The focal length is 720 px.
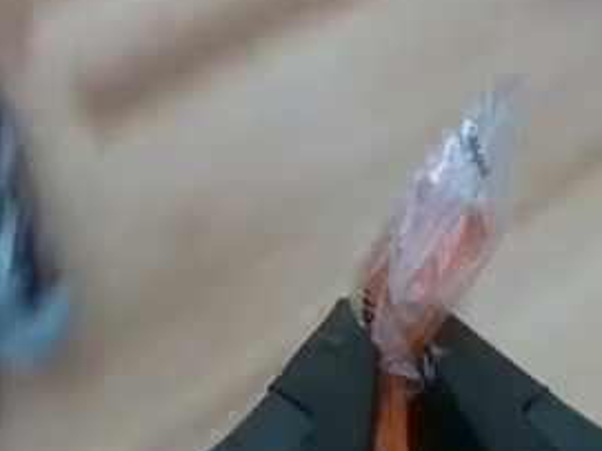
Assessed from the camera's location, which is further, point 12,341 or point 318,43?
point 318,43

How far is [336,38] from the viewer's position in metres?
0.24

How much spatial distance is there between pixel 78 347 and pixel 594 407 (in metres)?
0.18

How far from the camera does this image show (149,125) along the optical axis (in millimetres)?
229

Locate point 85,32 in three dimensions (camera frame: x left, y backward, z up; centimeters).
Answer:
(6.7, -22.6, 6.1)

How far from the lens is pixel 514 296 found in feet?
0.83

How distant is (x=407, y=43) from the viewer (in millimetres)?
250

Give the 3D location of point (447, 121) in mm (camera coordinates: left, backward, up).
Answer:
(-52, -252, 37)

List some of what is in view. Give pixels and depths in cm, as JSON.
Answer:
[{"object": "reddish-orange candy", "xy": [440, 238], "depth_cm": 8.9}]

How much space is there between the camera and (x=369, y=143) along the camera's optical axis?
245mm

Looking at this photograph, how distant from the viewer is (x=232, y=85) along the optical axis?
23.6 centimetres

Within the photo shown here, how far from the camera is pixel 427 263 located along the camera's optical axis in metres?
0.09

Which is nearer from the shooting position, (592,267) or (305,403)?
(305,403)

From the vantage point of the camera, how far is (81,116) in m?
0.23

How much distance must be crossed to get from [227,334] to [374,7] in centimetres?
12.2

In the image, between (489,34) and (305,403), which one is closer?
(305,403)

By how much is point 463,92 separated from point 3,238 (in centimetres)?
15.9

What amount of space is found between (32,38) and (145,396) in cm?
11.6
